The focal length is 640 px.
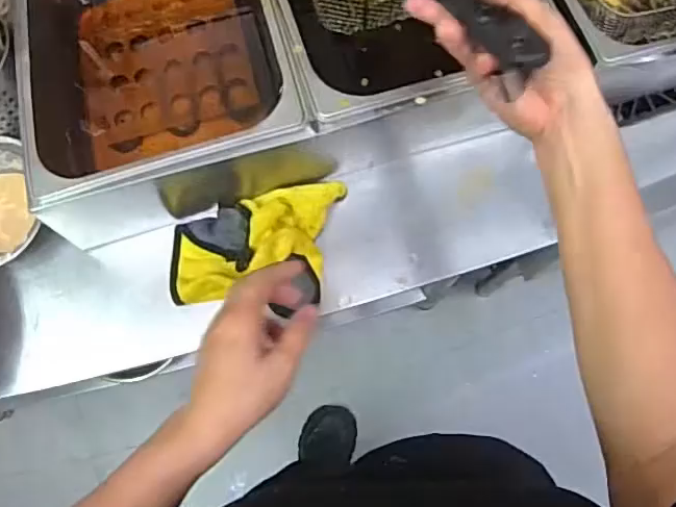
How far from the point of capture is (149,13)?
0.703 m

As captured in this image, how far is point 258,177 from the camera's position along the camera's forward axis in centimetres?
66.6

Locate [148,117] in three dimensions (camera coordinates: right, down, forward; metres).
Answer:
(-0.211, -0.150, 0.680)

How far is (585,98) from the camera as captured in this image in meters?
0.374

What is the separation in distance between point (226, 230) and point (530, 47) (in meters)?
0.389

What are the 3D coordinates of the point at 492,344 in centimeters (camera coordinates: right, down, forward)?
(36.9, 22.1, 149.4)

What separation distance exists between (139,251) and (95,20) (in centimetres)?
28.8

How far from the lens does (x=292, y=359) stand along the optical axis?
1.408 feet

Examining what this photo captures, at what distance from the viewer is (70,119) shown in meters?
0.658

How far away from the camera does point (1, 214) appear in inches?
26.93

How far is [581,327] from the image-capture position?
1.250 feet

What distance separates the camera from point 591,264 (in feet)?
1.234

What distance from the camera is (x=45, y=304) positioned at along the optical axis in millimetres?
682

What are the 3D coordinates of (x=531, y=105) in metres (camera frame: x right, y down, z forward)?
(0.126, -0.094, 0.396)
